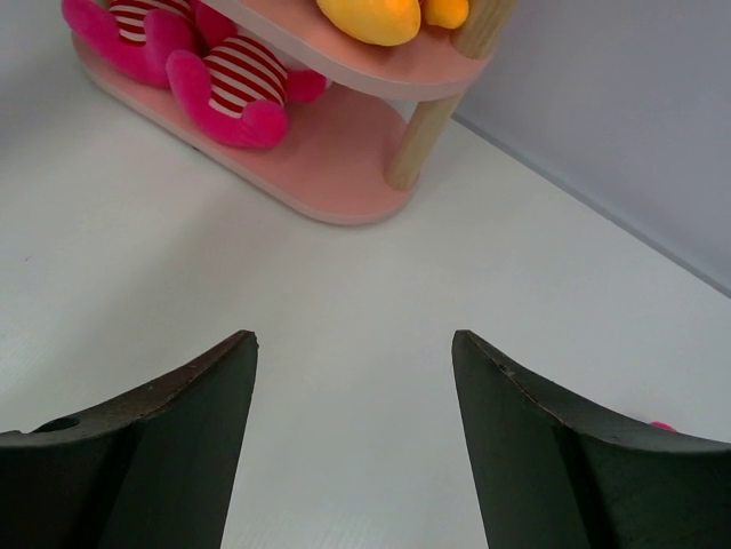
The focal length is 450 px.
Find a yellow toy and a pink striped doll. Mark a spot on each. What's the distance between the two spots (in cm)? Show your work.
Yellow toy: pixel (374, 22), depth ≈ 25.5 cm
Pink striped doll: pixel (234, 90), depth ≈ 39.6 cm
Offset in the image plane ≈ 12.3 cm
Depth offset = 39.6 - 25.5 = 14.1 cm
Total distance = √(offset in the image plane² + depth offset²) = √(12.3² + 14.1²) = 18.7 cm
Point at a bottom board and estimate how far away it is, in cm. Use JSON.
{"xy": [326, 170], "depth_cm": 45.0}
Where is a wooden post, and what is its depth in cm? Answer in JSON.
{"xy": [475, 40], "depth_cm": 30.7}
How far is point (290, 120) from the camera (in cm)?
46.2
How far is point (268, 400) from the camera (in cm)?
36.8
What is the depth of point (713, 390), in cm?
49.6
